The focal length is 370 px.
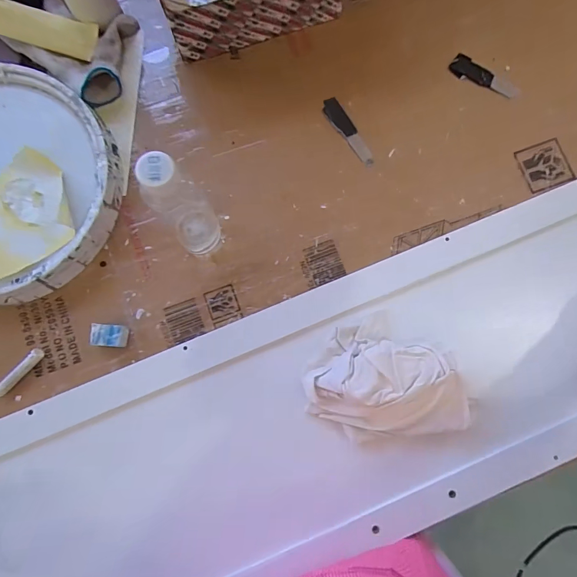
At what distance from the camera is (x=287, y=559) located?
41.4cm

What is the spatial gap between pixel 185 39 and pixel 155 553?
634 millimetres

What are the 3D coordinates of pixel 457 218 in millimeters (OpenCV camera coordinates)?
(218, -91, 482)

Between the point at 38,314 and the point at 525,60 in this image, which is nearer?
the point at 38,314

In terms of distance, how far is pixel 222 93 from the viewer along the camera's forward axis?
49.1 cm

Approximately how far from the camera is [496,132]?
49.7 centimetres

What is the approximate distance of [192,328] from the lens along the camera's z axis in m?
0.457

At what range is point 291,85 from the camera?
0.496 m

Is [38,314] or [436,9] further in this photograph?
[436,9]

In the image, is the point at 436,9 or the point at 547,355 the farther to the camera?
the point at 436,9

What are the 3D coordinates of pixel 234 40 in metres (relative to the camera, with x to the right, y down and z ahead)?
(-0.070, -0.322, 0.483)

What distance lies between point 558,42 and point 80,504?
83.0 cm

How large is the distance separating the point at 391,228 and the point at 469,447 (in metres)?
0.287

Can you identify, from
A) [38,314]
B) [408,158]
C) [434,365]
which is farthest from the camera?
[408,158]

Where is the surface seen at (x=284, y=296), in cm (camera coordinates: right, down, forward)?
(-0.5, 1.0, 46.8)

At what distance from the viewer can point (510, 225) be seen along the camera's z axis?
47.0cm

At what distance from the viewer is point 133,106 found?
48.6 cm

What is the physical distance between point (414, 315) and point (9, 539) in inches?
20.51

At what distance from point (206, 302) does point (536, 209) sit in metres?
0.434

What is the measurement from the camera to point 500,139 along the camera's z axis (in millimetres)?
496

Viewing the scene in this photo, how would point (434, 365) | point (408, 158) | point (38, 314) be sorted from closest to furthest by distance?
point (434, 365) → point (38, 314) → point (408, 158)

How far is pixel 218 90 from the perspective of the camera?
0.490 meters

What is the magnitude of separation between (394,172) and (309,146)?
11.7cm
